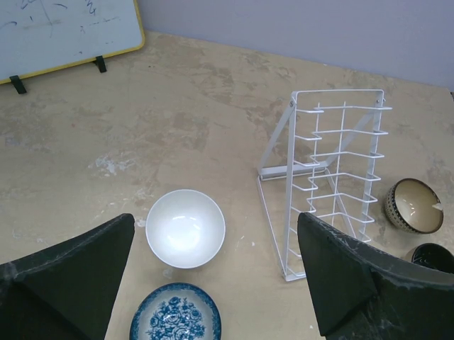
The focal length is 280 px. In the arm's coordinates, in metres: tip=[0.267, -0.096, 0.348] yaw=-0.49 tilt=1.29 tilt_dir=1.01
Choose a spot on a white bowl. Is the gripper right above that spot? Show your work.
White bowl: at (185, 228)
Where the gripper would land: (175, 276)
Gap right in the image ~ 0.009 m
Gap up in the image ~ 0.070 m
Image right, in the arm's axes = (cos(yaw), sin(yaw)) = (cos(-0.49), sin(-0.49)) = (0.882, -0.471)
Image up, in the arm's axes = (-sin(yaw), cos(yaw)) = (0.471, 0.882)
Move = gap right * image right + gap up * image up = 0.009 * (0.882, -0.471) + 0.070 * (0.471, 0.882) = (0.041, 0.058) m
Target = tip + move = (0.267, -0.096) + (0.041, 0.058) = (0.308, -0.038) m
Distance to move = sqrt(0.041**2 + 0.058**2) = 0.071 m
Lined up (within 0.02 m)? 0.071 >= 0.02, so no
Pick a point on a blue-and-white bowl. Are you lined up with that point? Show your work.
Blue-and-white bowl: at (175, 313)
Where the gripper would land: (175, 276)
Gap right in the image ~ 0.003 m
Gap up in the image ~ -0.053 m
Image right, in the arm's axes = (cos(yaw), sin(yaw)) = (cos(-0.49), sin(-0.49)) = (0.882, -0.471)
Image up, in the arm's axes = (-sin(yaw), cos(yaw)) = (0.471, 0.882)
Move = gap right * image right + gap up * image up = 0.003 * (0.882, -0.471) + (-0.053) * (0.471, 0.882) = (-0.022, -0.048) m
Target = tip + move = (0.267, -0.096) + (-0.022, -0.048) = (0.245, -0.144) m
Distance to move = sqrt((-0.022)**2 + (-0.048)**2) = 0.053 m
Lined up (within 0.02 m)? 0.053 >= 0.02, so no
